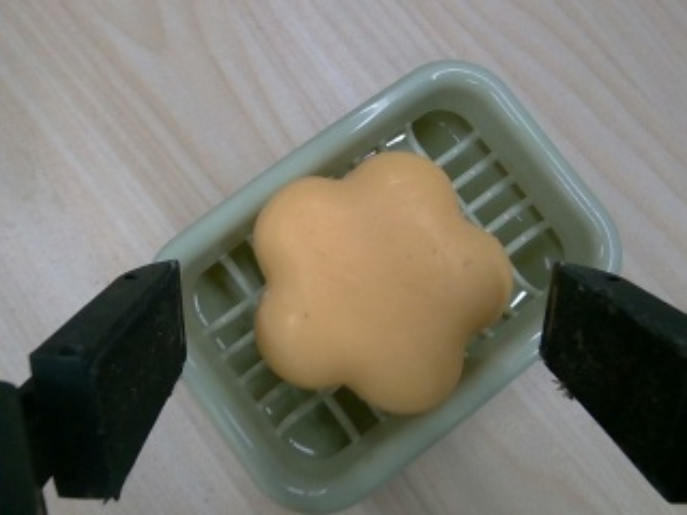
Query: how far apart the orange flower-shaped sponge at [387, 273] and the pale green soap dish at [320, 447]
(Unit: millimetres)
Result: It's about 63 mm.
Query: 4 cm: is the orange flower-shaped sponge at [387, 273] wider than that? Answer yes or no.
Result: Yes.
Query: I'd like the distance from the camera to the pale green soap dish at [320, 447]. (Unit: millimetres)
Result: About 140 mm.
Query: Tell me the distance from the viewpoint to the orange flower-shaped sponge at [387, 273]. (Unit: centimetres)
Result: Looks like 11.1 cm.
